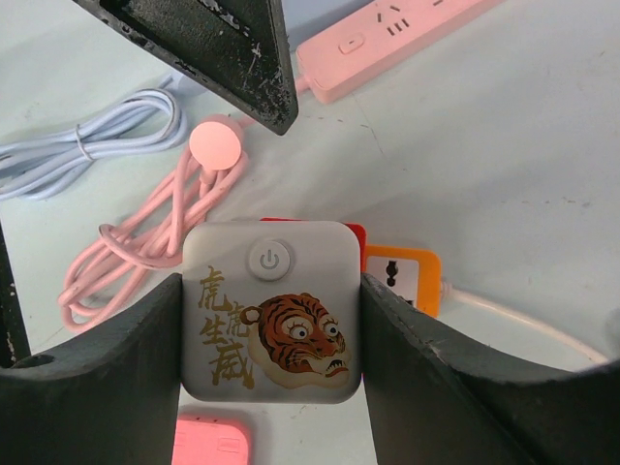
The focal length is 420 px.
Please give distance of the point at (441, 414) from the point at (449, 20). (Unit: centimetres)
32cm.

How far does the camera sit from the point at (441, 414)? (Unit: centimetres)
8cm.

Which of the point at (259, 310) and the point at (204, 189) is at the front, depth-wise?
The point at (259, 310).

Depth estimate for the point at (368, 212), please. (Unit: centimetres)
32cm.

Give an estimate of the distance between the point at (572, 75) and the point at (259, 310). (Unit: centimetres)
33cm.

I'd like the distance from the camera to the point at (449, 20). (Unit: centimetres)
32cm.

Is the point at (572, 75) nearer to the camera than the point at (267, 46), or the other way round?
The point at (267, 46).

